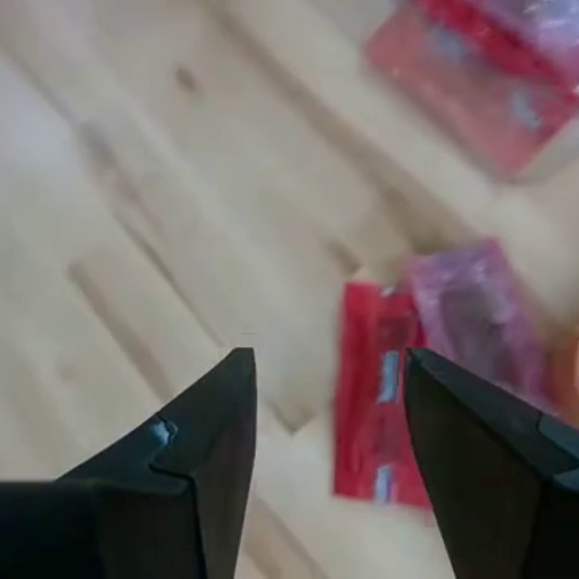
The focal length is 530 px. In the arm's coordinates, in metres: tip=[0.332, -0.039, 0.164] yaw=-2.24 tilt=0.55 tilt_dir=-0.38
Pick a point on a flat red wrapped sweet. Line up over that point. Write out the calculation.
Flat red wrapped sweet: at (373, 410)
Where the gripper would land: (369, 374)
Error right in the image: about 0.001 m
Error up in the image: about -0.018 m
Image right, in the arm's axes = (cos(yaw), sin(yaw)) = (cos(-2.24), sin(-2.24)) = (-0.620, -0.784)
Image up, in the arm's axes = (-sin(yaw), cos(yaw)) = (0.784, -0.620)
Move = error right * image right + error up * image up = 0.001 * (-0.620, -0.784) + (-0.018) * (0.784, -0.620) = (-0.015, 0.010) m
Target = tip + move = (0.332, -0.039) + (-0.015, 0.010) = (0.317, -0.029) m
Length of the move = sqrt((-0.015)^2 + 0.010^2) = 0.018 m
Lined up to begin with (within 0.02 m)? 0.018 < 0.02, so yes
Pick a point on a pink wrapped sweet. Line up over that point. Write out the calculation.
Pink wrapped sweet: at (475, 330)
Where the gripper would land: (369, 374)
Error right in the image: about 0.055 m
Error up in the image: about 0.023 m
Image right, in the arm's axes = (cos(yaw), sin(yaw)) = (cos(-2.24), sin(-2.24)) = (-0.620, -0.784)
Image up, in the arm's axes = (-sin(yaw), cos(yaw)) = (0.784, -0.620)
Move = error right * image right + error up * image up = 0.055 * (-0.620, -0.784) + 0.023 * (0.784, -0.620) = (-0.016, -0.057) m
Target = tip + move = (0.332, -0.039) + (-0.016, -0.057) = (0.316, -0.096) m
Length of the move = sqrt((-0.016)^2 + (-0.057)^2) = 0.059 m
Lined up to begin with (within 0.02 m)? 0.059 >= 0.02, so no
